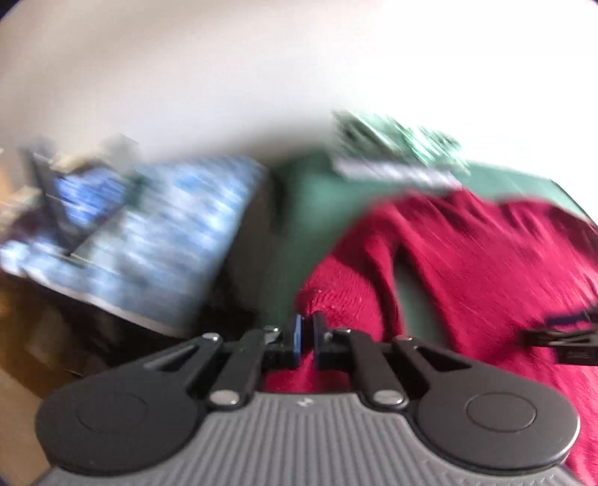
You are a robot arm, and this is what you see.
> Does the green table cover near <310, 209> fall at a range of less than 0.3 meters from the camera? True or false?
false
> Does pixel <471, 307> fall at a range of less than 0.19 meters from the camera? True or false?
false
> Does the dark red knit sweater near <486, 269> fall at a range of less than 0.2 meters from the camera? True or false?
false
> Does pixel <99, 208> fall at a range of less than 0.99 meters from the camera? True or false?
true
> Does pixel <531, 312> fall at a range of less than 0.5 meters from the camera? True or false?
true
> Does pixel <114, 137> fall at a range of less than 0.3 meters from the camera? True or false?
false
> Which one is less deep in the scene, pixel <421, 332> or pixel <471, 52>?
Of pixel <421, 332> and pixel <471, 52>, the one in front from the camera's view is pixel <421, 332>.
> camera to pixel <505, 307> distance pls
The estimated depth of pixel <505, 307> from the camera is 0.268 meters.
